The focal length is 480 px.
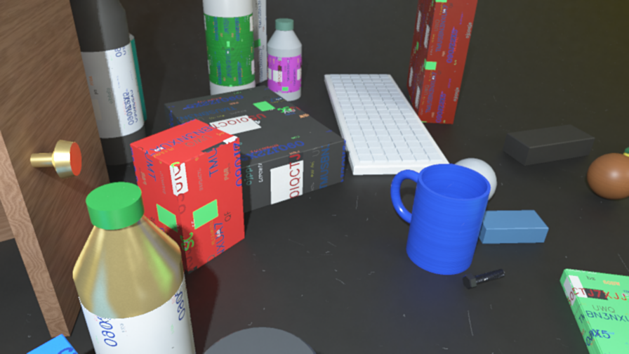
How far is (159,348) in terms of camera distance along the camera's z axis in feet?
1.00

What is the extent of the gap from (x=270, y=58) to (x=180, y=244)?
45.3 centimetres

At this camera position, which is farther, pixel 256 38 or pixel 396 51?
pixel 396 51

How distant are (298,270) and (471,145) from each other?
37.6 cm

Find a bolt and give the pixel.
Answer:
[481,278]

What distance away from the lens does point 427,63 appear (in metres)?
0.73

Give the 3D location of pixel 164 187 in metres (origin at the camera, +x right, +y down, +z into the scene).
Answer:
(-0.132, 0.009, 0.419)

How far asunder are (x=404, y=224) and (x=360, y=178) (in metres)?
0.10

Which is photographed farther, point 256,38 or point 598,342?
point 256,38

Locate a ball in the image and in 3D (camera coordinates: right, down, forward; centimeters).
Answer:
[610, 176], at (35.1, 0.0, 56.6)

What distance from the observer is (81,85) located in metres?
0.44

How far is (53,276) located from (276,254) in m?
0.20

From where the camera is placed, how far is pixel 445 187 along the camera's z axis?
0.49m

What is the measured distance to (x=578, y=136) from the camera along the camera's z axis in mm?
681

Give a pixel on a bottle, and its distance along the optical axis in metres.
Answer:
(284, 61), 0.800 metres

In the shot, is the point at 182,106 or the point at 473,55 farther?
the point at 473,55

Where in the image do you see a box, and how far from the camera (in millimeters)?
(269, 142), 568 millimeters

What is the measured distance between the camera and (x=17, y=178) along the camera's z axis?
12.29 inches

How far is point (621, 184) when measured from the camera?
562mm

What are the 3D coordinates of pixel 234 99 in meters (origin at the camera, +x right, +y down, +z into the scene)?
(-0.114, -0.111, 0.680)

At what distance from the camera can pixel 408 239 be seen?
1.601 ft
